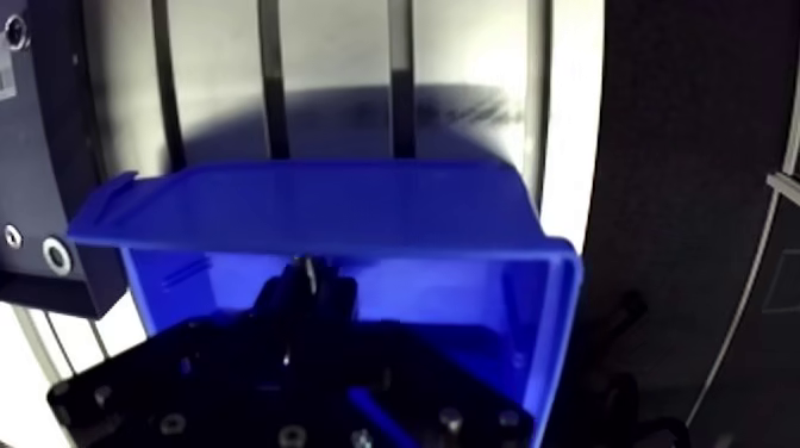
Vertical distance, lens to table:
16.9 centimeters
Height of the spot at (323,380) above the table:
9.2 centimeters
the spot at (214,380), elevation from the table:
9.8 centimeters
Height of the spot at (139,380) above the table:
9.6 centimeters
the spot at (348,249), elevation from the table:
7.6 centimeters
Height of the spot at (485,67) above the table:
0.0 centimeters
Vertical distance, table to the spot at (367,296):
0.0 centimeters
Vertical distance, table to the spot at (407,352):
7.4 centimeters
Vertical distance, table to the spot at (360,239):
7.2 centimeters
